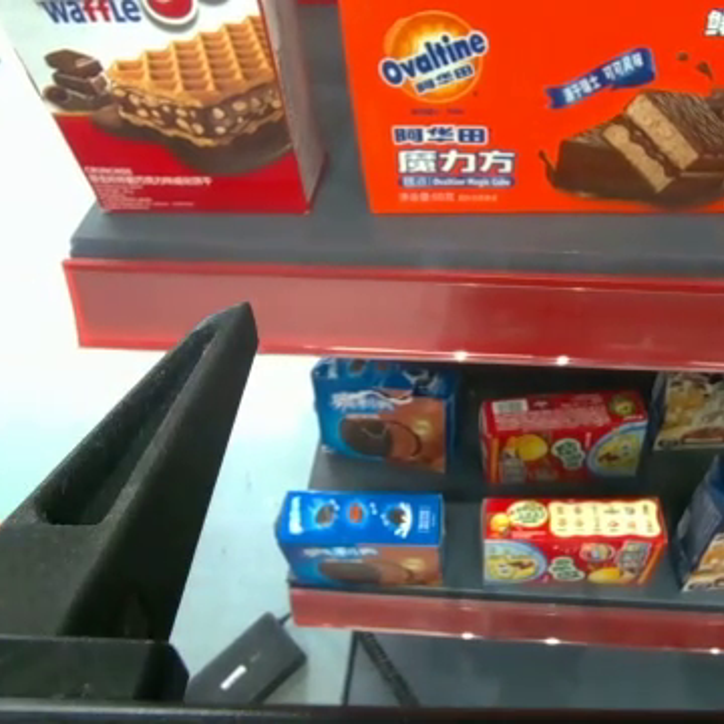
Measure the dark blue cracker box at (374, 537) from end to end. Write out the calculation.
Actual size ≈ 13.0 cm
Edge pixels: (278, 537), (441, 537)
Size in pixels = 441 − 278 = 163 px
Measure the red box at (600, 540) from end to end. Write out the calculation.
Actual size ≈ 14.2 cm
Edge pixels: (485, 542), (666, 540)
Size in pixels = √((666 − 485)² + (542 − 540)²) = 181 px
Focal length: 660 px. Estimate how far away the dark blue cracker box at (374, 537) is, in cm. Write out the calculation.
Distance = focal length × actual size ÷ size in pixels = 660 × 13.0 ÷ 163 = 52.6 cm
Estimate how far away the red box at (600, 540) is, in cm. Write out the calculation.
Distance = focal length × actual size ÷ size in pixels = 660 × 14.2 ÷ 181 = 51.8 cm
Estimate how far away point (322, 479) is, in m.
0.646
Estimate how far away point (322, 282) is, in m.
0.264
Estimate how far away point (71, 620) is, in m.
0.069
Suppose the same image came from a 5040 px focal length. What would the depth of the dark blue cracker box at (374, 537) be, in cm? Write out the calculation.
Distance = focal length × actual size ÷ size in pixels = 5040 × 13.0 ÷ 163 = 402.0 cm
